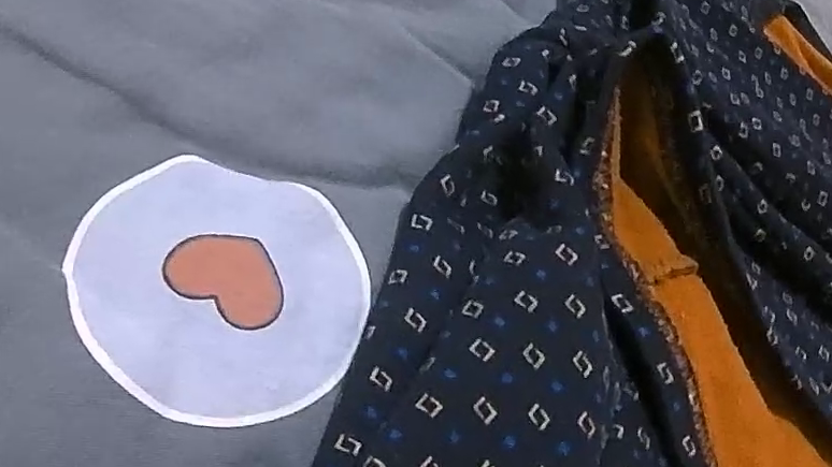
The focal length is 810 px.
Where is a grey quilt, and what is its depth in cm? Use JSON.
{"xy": [23, 20], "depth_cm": 17.4}
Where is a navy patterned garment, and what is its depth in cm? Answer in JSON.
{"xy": [513, 433], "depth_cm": 15.8}
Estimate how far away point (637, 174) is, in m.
0.23
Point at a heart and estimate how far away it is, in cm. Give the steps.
Location: (220, 268)
Opposite edges: (177, 244), (283, 305)
Size in the image = √((283 − 177)² + (305 − 244)²) = 122 px
True size ≈ 2.7 cm
Depth = focal length × true size / size in the image = 810 × 2.7 / 122 = 17.9 cm
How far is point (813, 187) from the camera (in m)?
0.28
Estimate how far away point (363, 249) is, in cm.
19.6
